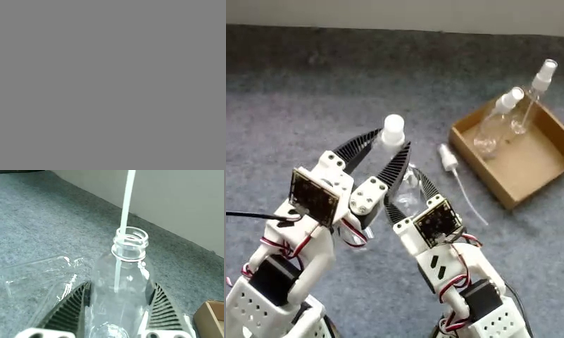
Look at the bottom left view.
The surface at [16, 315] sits 198 millimetres from the camera.
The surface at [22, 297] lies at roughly 217 millimetres from the camera.
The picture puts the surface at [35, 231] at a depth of 333 millimetres.
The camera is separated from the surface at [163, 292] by 113 millimetres.
